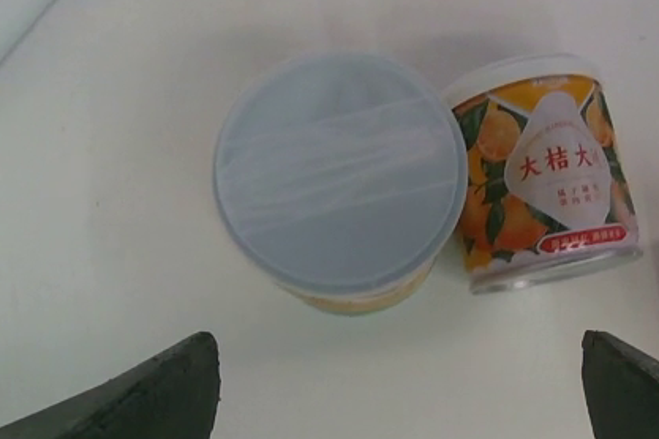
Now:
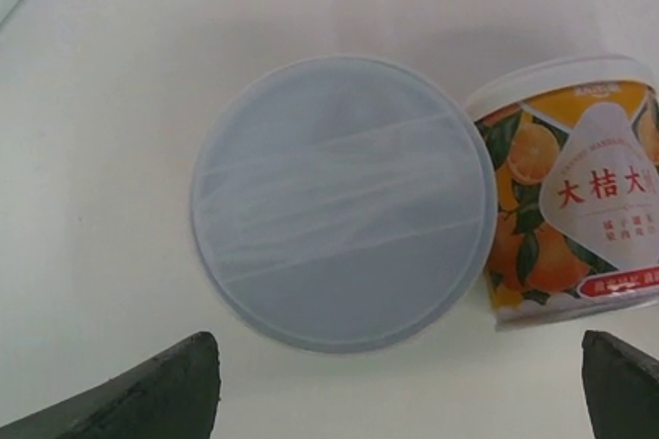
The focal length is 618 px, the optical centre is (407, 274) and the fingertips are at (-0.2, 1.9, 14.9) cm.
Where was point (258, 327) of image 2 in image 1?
[269, 271]
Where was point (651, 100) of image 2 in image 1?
[597, 92]
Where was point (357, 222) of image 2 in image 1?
[352, 184]
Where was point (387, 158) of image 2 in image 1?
[377, 133]
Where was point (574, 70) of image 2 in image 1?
[531, 65]
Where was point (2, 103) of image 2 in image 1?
[27, 102]
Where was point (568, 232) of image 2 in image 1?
[528, 200]
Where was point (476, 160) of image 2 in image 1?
[450, 134]
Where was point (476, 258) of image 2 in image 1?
[451, 214]
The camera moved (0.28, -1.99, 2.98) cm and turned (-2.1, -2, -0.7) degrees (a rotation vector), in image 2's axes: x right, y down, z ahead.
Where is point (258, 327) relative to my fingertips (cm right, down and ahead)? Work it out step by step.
Match in image 1: (269, 271)
Lens distortion: small
Corrected for the turn = (269, 271) rotated by (2.1, 2, 0.7) degrees = (292, 247)
Shift in y = 247 - 327 = -80 px
Pixels from centre = 247 - 274 = -27 px
Depth = (focal length * move down - pixels from centre * move ahead) / shift = (618 * (-1.99) - (-27) * 2.98) / (-80) = (-1229.82 - (-80.46)) / (-80) = -1149.36 / (-80) = 14.4 cm
Right of the camera = (x - centre x) * depth / focal length = (258 - 407) * 14.4 / 618 = -3.5 cm
Down from the camera = (y - centre y) * depth / focal length = (327 - 274) * 14.4 / 618 = 1.2 cm
From the fingertips = (right, down, depth) - fingertips = (-3.5, 1.2, 14.4) - (-0.2, 1.9, 14.9) = (-3.3, -0.7, -0.5) cm
Would closing now pinch that exact spot? maybe
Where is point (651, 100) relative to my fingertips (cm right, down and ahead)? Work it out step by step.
Match in image 1: (597, 92)
Lens distortion: small
Corrected for the turn = (597, 92) rotated by (2.1, 2, 0.7) degrees = (626, 67)
Shift in y = 67 - 100 = -33 px
Pixels from centre = 67 - 274 = -207 px
Depth = (focal length * move down - pixels from centre * move ahead) / shift = (618 * (-1.99) - (-207) * 2.98) / (-33) = (-1229.82 - (-616.86)) / (-33) = -612.96 / (-33) = 18.6 cm
Right of the camera = (x - centre x) * depth / focal length = (651 - 407) * 18.6 / 618 = 7.3 cm
Down from the camera = (y - centre y) * depth / focal length = (100 - 274) * 18.6 / 618 = -5.2 cm
From the fingertips = (right, down, depth) - fingertips = (7.3, -5.2, 18.6) - (-0.2, 1.9, 14.9) = (7.5, -7.1, 3.7) cm
Would closing now pinch that exact spot? no
